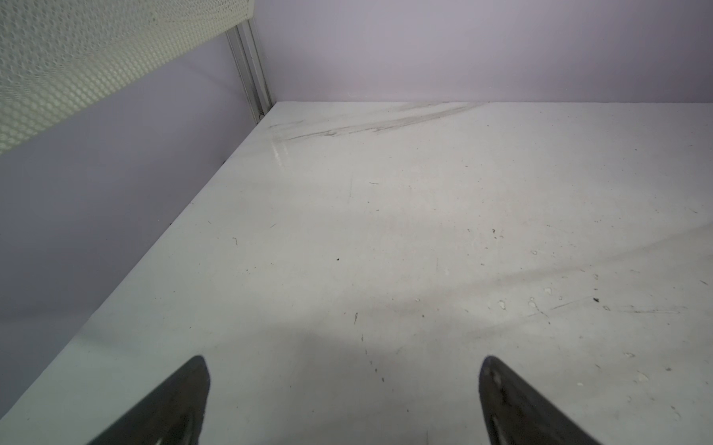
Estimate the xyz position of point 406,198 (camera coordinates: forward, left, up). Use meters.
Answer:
(0.255, -0.046, 0.021)

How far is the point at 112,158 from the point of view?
236mm

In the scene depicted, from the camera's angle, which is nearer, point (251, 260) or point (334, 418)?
point (334, 418)

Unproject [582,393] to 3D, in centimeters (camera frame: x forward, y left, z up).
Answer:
(14.6, -11.9, -8.4)

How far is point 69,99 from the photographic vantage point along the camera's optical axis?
4.36 inches

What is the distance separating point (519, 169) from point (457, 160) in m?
0.057

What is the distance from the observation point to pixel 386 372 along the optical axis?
0.159m

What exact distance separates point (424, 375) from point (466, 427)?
0.028m

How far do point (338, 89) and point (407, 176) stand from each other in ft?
0.777

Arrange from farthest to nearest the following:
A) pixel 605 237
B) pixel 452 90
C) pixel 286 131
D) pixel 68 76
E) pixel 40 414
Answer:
pixel 452 90
pixel 286 131
pixel 605 237
pixel 40 414
pixel 68 76

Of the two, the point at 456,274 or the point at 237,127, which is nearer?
the point at 456,274

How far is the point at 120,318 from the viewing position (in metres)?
0.198

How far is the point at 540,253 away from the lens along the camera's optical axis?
20.4 cm

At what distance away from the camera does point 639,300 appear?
176mm

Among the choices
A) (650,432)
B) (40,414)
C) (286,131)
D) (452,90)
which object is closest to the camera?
(650,432)

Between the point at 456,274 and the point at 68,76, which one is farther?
the point at 456,274

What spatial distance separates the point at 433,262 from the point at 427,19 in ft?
1.014

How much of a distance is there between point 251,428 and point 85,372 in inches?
5.01

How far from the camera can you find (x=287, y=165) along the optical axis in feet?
1.013

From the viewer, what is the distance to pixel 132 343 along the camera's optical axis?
0.184m

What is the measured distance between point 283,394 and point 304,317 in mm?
44

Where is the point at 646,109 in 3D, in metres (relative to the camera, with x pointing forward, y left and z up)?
(0.320, -0.334, 0.122)

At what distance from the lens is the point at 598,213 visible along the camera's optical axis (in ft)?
0.736
